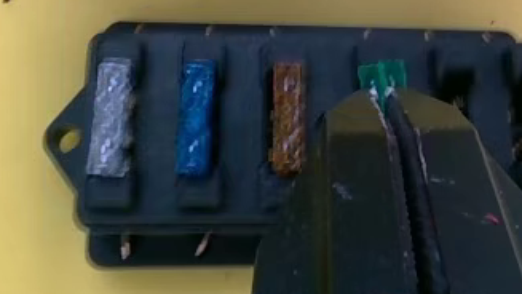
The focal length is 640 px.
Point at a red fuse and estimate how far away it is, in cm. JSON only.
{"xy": [289, 95], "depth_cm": 11.5}
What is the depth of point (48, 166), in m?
0.132
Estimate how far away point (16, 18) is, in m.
0.139
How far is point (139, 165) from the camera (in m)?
0.112
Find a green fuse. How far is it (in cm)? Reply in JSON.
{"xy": [382, 74], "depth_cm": 11.9}
